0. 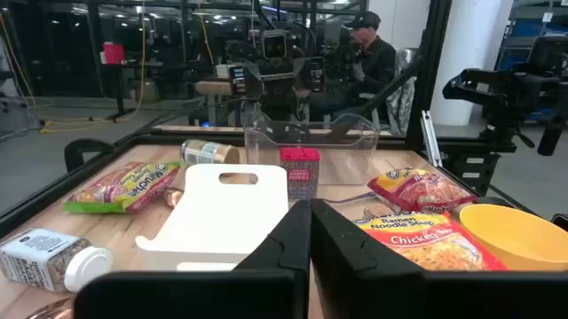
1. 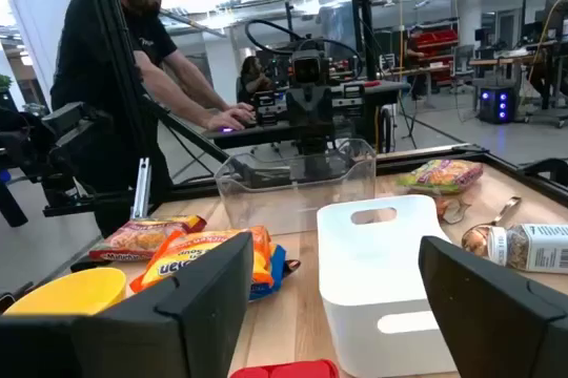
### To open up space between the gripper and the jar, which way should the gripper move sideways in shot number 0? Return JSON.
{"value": "right"}

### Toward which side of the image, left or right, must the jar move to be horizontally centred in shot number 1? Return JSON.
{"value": "left"}

